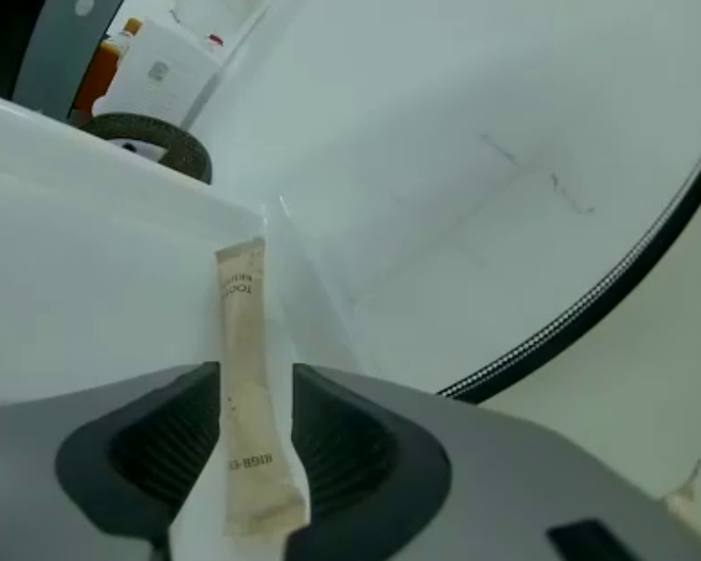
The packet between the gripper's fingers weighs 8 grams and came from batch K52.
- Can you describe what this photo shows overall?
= A gripper's two fingers are positioned on either side of a slim beige packet with printed lettering, which lies in a white container. A large white surface with a curved dark edge fills much of the right side. A few other items are partly visible at the top left.
- What distance is pixel (x=354, y=263) from the camera at in cm?
= 27.6
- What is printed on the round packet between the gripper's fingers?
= The packet isn't round; it's long and slim, with dark lettering.
- Give me the range from the camera to pixel (x=378, y=187). In cm, please.
= 27.6
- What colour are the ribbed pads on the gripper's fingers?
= Black
- Please determine how far apart the slim beige sachet at (x=245, y=360) and pixel (x=378, y=187) are. In cm, please.
= 20.6
- Quick one: depth of the slim beige sachet at (x=245, y=360) in cm?
= 18.1
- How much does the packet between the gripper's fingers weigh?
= 8 grams
